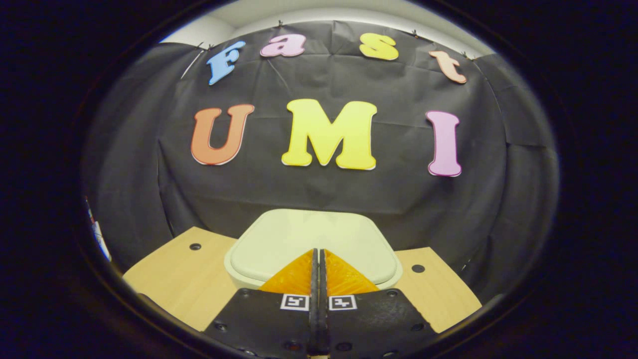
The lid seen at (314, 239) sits 0.20 meters from the camera.
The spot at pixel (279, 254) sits 0.16 meters from the camera.
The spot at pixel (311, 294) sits 0.08 meters from the camera.
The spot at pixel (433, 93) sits 0.44 meters from the camera.
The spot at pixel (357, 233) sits 0.22 meters from the camera.
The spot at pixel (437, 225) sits 0.54 meters from the camera.
